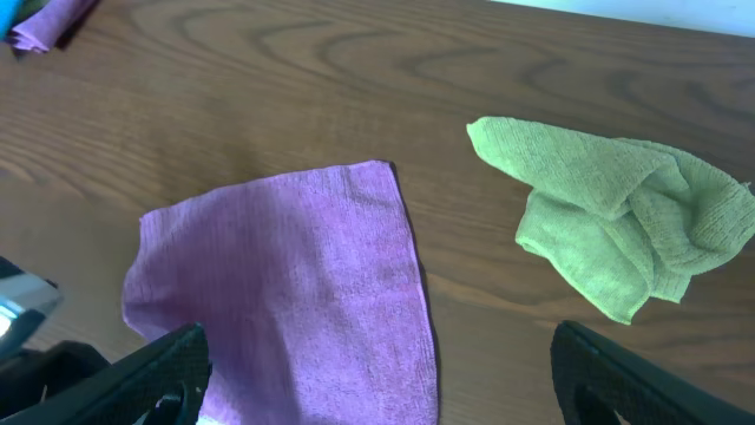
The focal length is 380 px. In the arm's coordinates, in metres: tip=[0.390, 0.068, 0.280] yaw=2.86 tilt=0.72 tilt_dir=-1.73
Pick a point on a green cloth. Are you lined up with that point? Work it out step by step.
Green cloth: at (638, 218)
Spot straight below the gripper: (408, 330)
Gap right in the picture ~ 0.209 m
Gap up in the picture ~ 0.096 m
Picture right, in the arm's axes = (cos(yaw), sin(yaw)) = (cos(2.86), sin(2.86)) = (-0.961, 0.278)
Picture up, in the arm's axes = (-sin(yaw), cos(yaw)) = (-0.278, -0.961)
Move = gap right * picture right + gap up * picture up = 0.209 * (-0.961, 0.278) + 0.096 * (-0.278, -0.961) = (-0.228, -0.034) m
Goal = tip + move = (0.390, 0.068) + (-0.228, -0.034) = (0.162, 0.034) m
Distance to move = sqrt((-0.228)**2 + (-0.034)**2) = 0.231 m
Lined up (within 0.02 m)? 0.231 >= 0.02, so no
